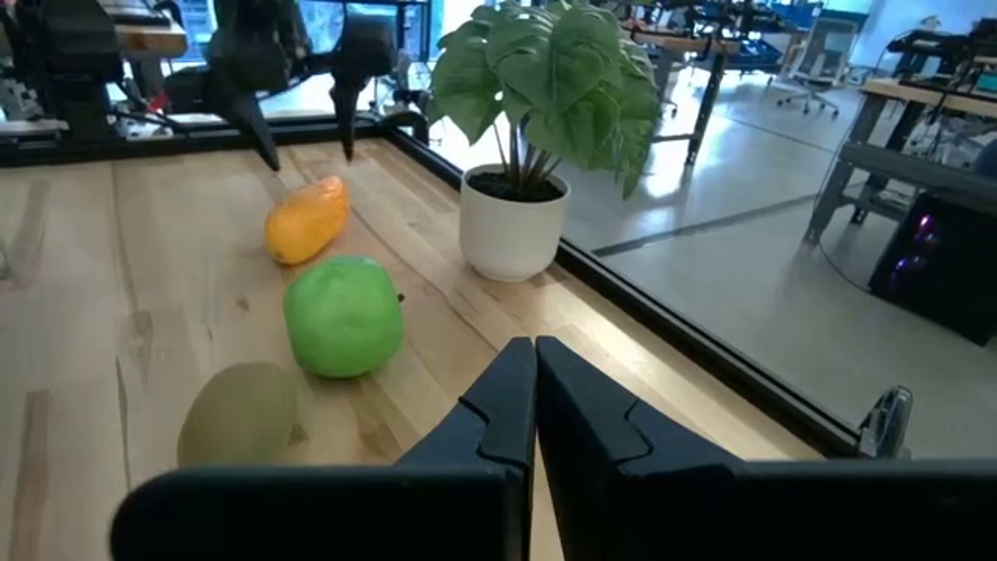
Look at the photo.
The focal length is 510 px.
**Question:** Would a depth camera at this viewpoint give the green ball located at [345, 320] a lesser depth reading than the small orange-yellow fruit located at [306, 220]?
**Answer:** yes

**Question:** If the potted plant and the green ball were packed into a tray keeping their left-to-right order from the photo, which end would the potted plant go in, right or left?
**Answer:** right

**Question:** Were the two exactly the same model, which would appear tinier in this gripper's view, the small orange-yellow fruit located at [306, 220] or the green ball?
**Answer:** the small orange-yellow fruit

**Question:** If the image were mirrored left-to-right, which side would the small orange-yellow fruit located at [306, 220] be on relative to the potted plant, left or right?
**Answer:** right

